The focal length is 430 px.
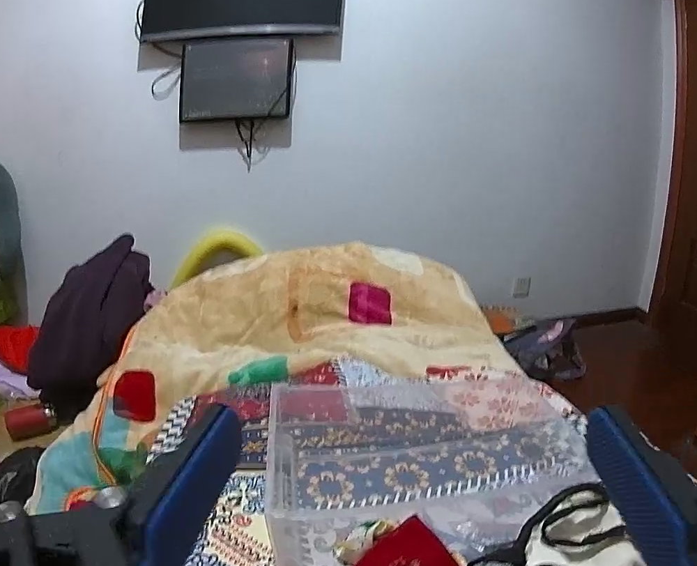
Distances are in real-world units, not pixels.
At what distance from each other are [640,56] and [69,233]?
8.981ft

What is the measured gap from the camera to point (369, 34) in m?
1.41

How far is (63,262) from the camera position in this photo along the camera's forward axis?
4.775ft

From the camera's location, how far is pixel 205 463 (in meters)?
0.09

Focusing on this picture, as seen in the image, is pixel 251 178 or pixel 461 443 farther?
pixel 251 178

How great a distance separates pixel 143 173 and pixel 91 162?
233 mm

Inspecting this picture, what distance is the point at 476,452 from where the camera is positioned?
400mm

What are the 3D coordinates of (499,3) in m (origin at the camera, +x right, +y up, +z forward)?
(0.577, 1.169, 1.424)

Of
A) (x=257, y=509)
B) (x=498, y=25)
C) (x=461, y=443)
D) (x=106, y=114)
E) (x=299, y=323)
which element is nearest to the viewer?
(x=257, y=509)

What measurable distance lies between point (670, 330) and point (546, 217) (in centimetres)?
96.9

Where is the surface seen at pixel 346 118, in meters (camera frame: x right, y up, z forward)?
(-0.022, 0.602, 1.501)

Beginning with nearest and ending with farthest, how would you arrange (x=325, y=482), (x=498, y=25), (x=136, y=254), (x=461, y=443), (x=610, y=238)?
(x=325, y=482), (x=461, y=443), (x=136, y=254), (x=498, y=25), (x=610, y=238)

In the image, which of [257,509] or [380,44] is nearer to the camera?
[257,509]

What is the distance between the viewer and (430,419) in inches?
16.26

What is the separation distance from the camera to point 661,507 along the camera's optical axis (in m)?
0.06

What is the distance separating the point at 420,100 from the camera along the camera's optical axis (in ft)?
4.99

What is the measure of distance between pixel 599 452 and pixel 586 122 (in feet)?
6.64

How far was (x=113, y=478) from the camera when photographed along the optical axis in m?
0.49

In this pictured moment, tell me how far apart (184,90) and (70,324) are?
923 mm

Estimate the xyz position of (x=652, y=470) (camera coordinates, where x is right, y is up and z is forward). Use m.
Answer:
(0.063, -0.041, 0.068)

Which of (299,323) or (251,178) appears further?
(251,178)

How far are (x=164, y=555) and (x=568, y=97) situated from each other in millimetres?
2033

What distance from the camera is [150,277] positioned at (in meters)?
1.55
